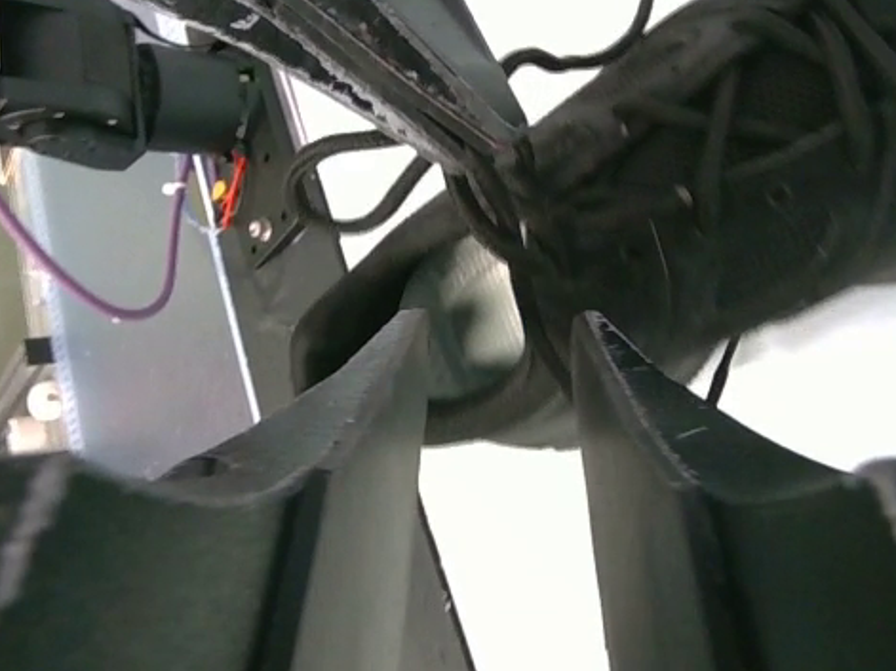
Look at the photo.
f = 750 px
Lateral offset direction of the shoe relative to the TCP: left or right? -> Right.
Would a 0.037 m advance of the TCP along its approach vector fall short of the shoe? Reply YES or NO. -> NO.
